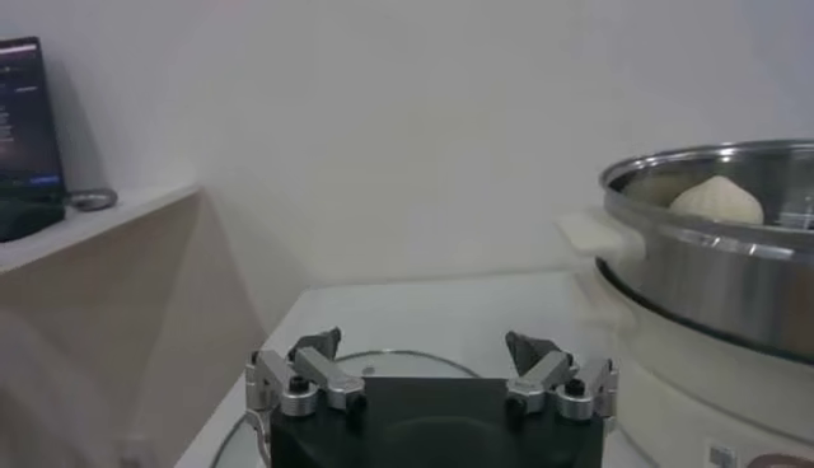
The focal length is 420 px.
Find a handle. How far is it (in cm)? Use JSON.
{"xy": [598, 235], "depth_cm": 31.1}
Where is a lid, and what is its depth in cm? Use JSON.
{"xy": [388, 363], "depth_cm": 51.8}
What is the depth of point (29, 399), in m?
0.975
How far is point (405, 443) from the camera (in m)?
0.127
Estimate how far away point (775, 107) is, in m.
0.599
